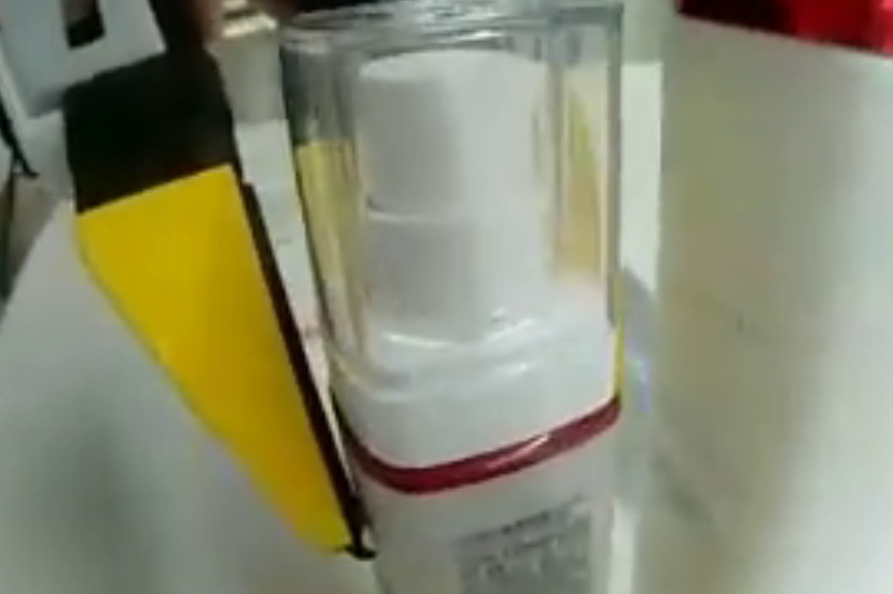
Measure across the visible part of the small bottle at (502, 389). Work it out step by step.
Real size ≈ 3.0 cm
Endpoints: (333, 389), (615, 389)
Size in pixels = 615 − 333 = 282 px
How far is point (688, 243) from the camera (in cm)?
8.5
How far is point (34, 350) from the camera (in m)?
0.271
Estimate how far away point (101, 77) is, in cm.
7.4
